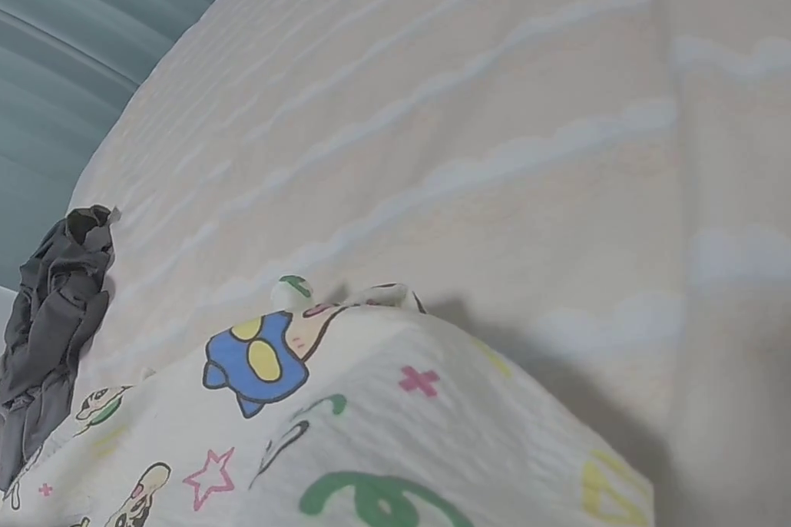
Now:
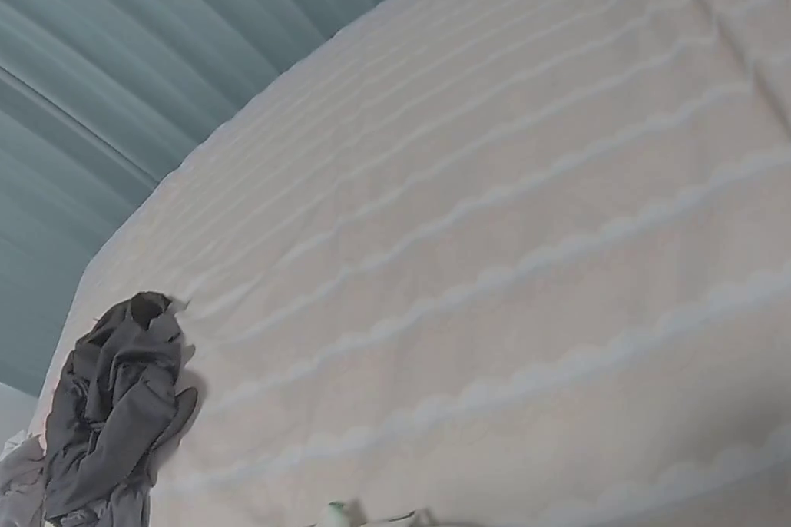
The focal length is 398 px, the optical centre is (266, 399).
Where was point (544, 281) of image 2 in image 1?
[306, 179]
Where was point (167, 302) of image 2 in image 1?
[106, 214]
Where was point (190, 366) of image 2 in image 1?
[110, 271]
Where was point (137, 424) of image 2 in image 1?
[55, 324]
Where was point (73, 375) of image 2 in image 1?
[23, 286]
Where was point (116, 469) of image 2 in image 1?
[44, 361]
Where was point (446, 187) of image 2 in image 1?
[285, 89]
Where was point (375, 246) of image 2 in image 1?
[224, 155]
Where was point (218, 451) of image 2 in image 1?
[108, 343]
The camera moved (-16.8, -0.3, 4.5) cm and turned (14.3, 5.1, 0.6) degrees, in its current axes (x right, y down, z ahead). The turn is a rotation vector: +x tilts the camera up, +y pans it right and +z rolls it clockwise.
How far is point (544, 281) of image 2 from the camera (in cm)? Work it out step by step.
Same point in image 1: (306, 179)
Lens distortion: too large to triangulate
Estimated depth ≈ 20.8 cm
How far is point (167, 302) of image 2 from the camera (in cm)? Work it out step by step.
Same point in image 1: (106, 214)
Lens distortion: too large to triangulate
Estimated depth ≈ 54.5 cm
